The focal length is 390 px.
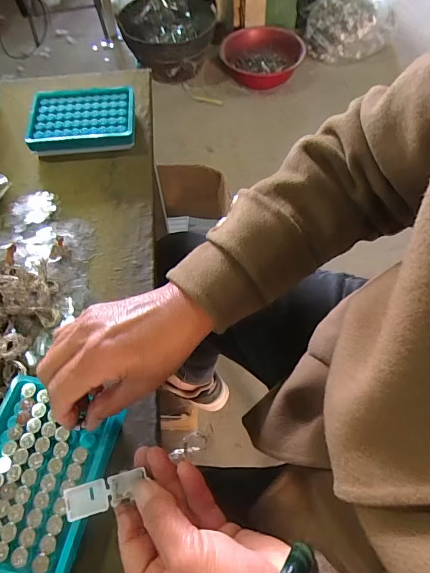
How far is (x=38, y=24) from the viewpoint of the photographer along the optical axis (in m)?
1.745

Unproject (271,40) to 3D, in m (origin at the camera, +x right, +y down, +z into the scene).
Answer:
(0.244, -1.061, 1.678)

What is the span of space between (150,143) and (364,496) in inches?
17.63

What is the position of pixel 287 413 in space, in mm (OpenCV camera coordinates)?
(72, 127, 387)

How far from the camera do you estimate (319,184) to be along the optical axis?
0.990ft

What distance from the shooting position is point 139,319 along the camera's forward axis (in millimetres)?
270

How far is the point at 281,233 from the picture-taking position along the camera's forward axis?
0.294m

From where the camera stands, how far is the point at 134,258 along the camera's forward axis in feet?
1.345

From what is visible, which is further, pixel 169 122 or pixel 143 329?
pixel 169 122

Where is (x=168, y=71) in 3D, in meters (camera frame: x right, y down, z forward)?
(-0.191, -0.893, 1.612)

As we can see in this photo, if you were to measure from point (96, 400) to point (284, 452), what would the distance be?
196mm

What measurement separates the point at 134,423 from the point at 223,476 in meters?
0.222

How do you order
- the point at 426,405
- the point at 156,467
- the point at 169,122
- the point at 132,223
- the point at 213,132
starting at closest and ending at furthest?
the point at 426,405
the point at 156,467
the point at 132,223
the point at 169,122
the point at 213,132

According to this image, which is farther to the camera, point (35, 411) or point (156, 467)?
point (35, 411)

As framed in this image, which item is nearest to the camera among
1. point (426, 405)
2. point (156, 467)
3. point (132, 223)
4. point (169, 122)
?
point (426, 405)

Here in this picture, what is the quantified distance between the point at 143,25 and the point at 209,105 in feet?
1.515

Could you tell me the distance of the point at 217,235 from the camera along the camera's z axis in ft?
1.001

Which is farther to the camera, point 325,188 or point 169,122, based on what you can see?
point 169,122

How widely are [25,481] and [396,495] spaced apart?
0.248 metres

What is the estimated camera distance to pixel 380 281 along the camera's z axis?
27.2 centimetres

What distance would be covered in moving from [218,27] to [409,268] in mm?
1962

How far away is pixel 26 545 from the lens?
0.859 feet

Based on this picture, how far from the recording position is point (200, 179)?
3.502ft
